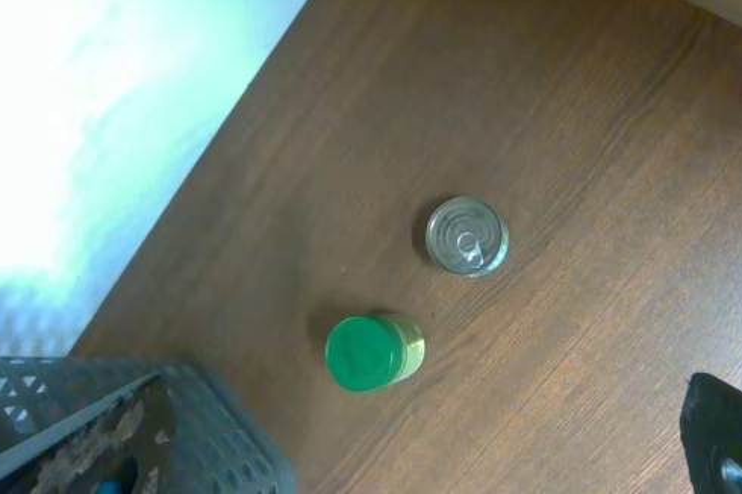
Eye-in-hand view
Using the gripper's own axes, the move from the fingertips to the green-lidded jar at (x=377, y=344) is 4.8 centimeters left, 20.2 centimeters down and 26.7 centimeters forward.
